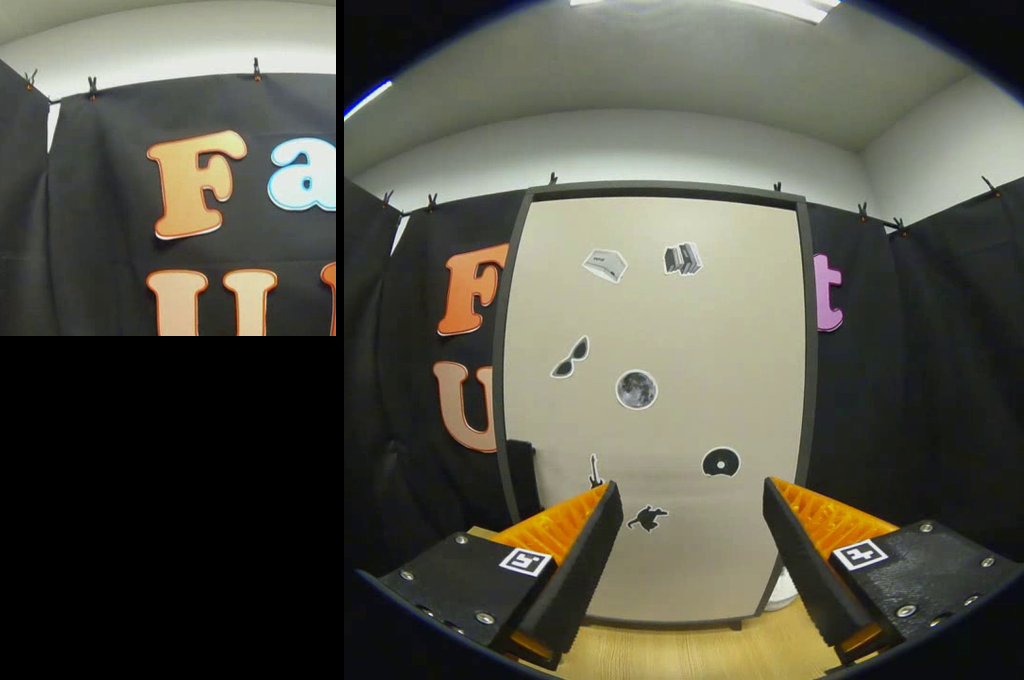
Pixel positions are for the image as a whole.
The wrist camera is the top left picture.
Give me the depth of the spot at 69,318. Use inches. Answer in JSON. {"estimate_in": 29.7}
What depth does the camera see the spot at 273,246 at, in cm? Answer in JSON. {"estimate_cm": 72.7}
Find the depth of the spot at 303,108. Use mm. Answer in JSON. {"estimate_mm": 915}
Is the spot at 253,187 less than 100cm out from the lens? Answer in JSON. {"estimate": true}
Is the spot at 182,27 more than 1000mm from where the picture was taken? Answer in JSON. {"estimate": true}
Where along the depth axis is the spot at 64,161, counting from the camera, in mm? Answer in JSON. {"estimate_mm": 1004}
